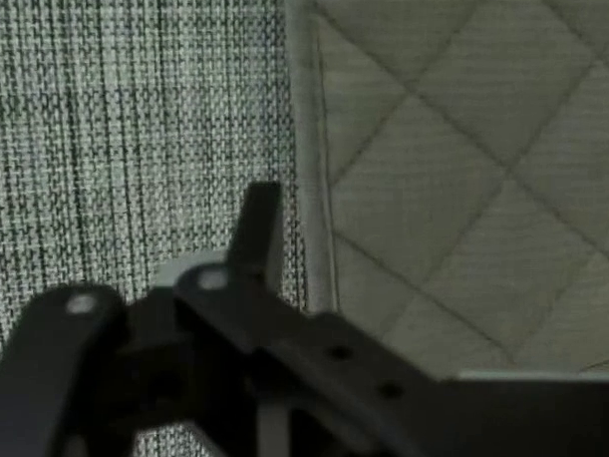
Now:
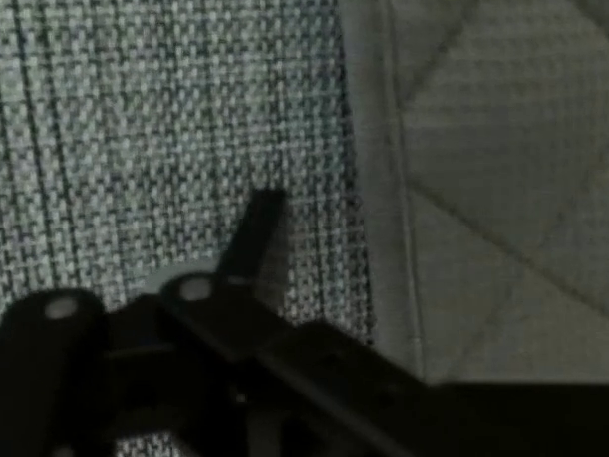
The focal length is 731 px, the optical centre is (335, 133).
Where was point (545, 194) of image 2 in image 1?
[429, 245]
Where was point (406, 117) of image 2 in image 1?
[333, 193]
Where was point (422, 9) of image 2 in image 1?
[346, 128]
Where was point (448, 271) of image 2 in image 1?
[360, 291]
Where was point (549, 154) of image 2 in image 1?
[432, 219]
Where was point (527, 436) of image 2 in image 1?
on the gripper
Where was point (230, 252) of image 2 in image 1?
on the gripper
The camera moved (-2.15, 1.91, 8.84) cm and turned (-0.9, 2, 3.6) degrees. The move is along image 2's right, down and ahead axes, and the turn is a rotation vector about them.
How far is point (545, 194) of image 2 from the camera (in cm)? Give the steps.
Same point in image 1: (429, 245)
Lens distortion: small
With the camera's turn undone = (429, 245) rotated by (0.9, -2, -3.6) degrees = (409, 228)
Shift in x = 409 - 545 = -136 px
Pixels from centre = 409 - 335 = 74 px
Depth = (focal length × move right - pixels from centre × move ahead) / shift = (731 × (-2.15) - 74 × 8.84) / (-136) = (-1571.65 - 654.16) / (-136) = -2225.81 / (-136) = 16.4 cm
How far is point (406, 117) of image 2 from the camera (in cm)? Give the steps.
Same point in image 1: (333, 193)
Lens distortion: small
With the camera's turn undone = (333, 193) rotated by (0.9, -2, -3.6) degrees = (311, 182)
Shift in x = 311 - 406 = -95 px
Pixels from centre = 311 - 335 = -24 px
Depth = (focal length × move right - pixels from centre × move ahead) / shift = (731 × (-2.15) - (-24) × 8.84) / (-95) = (-1571.65 - (-212.16)) / (-95) = -1359.49 / (-95) = 14.3 cm
